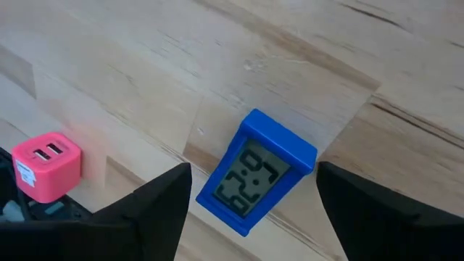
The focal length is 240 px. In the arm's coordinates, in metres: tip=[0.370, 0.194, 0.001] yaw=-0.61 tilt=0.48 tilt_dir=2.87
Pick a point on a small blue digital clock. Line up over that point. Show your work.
Small blue digital clock: at (256, 172)
Where the gripper would land: (259, 169)
Offset right in the picture ≈ -0.001 m
Offset up in the picture ≈ 0.001 m
Picture right, in the arm's axes = (cos(yaw), sin(yaw)) = (cos(-0.61), sin(-0.61)) = (0.820, -0.573)
Picture up, in the arm's axes = (-sin(yaw), cos(yaw)) = (0.573, 0.820)
Move = offset right × picture right + offset up × picture up = -0.001 × (0.820, -0.573) + 0.001 × (0.573, 0.820) = (0.000, 0.001) m
New position = tip + move = (0.370, 0.194) + (0.000, 0.001) = (0.370, 0.195) m
Distance to move = √(0.000² + 0.001²) = 0.001 m
Lined up to begin with (within 0.02 m)? 0.001 < 0.02, so yes
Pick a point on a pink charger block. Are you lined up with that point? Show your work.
Pink charger block: at (45, 165)
Where the gripper would land: (259, 169)
Offset right in the picture ≈ -0.151 m
Offset up in the picture ≈ -0.032 m
Picture right, in the arm's axes = (cos(yaw), sin(yaw)) = (cos(-0.61), sin(-0.61)) = (0.820, -0.573)
Picture up, in the arm's axes = (-sin(yaw), cos(yaw)) = (0.573, 0.820)
Move = offset right × picture right + offset up × picture up = -0.151 × (0.820, -0.573) + (-0.032) × (0.573, 0.820) = (-0.142, 0.060) m
New position = tip + move = (0.370, 0.194) + (-0.142, 0.060) = (0.228, 0.254) m
Distance to move = √((-0.142)² + 0.060²) = 0.154 m
Lined up (within 0.02 m)? 0.154 ≥ 0.02, so no
